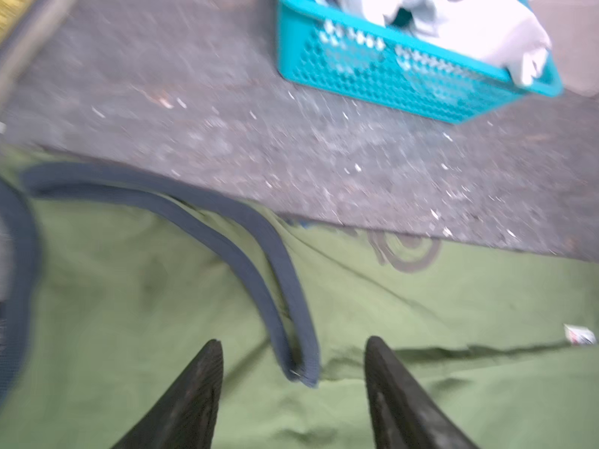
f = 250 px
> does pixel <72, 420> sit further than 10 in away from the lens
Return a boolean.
false
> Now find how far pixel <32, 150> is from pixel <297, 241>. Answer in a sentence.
The vector from pixel <297, 241> to pixel <32, 150> has a length of 9.1 in.
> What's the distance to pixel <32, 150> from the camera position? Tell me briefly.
By my estimate, pixel <32, 150> is 7.8 in from the camera.
